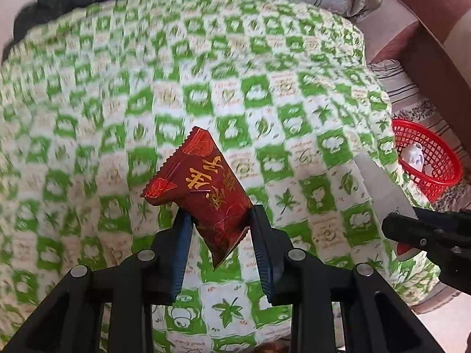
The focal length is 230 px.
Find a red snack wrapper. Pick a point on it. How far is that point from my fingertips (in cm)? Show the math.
Where the fingertips would meet: pixel (221, 212), depth: about 13.1 cm
Red snack wrapper: pixel (203, 191), depth: about 10.7 cm
Forward = object depth - fingertip depth = 10.7 - 13.1 = -2.4 cm
Right of the fingertips: about -0.9 cm
Down from the fingertips: about -1.6 cm
Straight-line distance = sqrt(forward^2 + right^2 + down^2) = sqrt((-2.4)^2 + (-0.9)^2 + (-1.6)^2) = 3.0 cm
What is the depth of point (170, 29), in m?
0.384
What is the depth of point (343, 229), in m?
0.207
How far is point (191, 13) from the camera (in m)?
0.388
